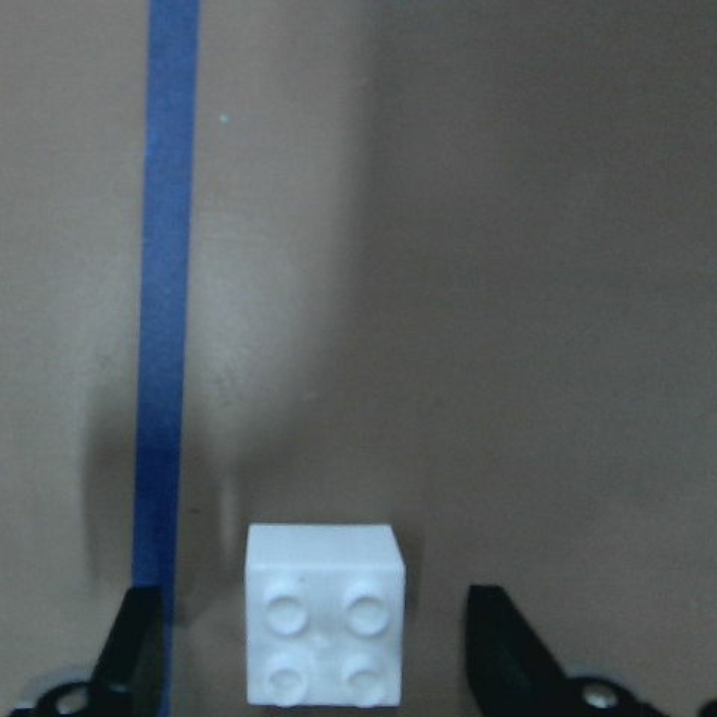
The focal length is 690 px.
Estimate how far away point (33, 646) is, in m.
0.169
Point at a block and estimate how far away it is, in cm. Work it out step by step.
Position in the image: (324, 583)
Opposite edges: (245, 615), (402, 615)
Size in pixels = 402 - 245 = 157 px
True size ≈ 3.3 cm
Distance from the camera = focal length * true size / size in pixels = 690 * 3.3 / 157 = 14.5 cm
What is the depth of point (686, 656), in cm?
16.3
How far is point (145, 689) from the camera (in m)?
0.132
